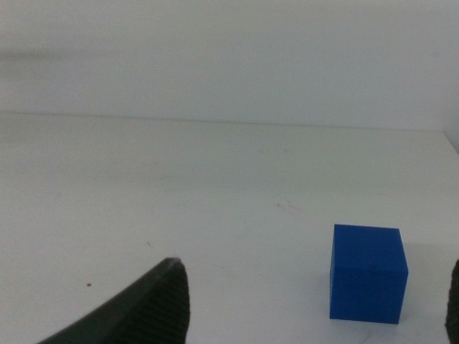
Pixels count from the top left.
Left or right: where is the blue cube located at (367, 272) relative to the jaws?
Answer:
Right.
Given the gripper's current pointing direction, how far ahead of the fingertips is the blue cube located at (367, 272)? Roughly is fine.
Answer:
15 centimeters.
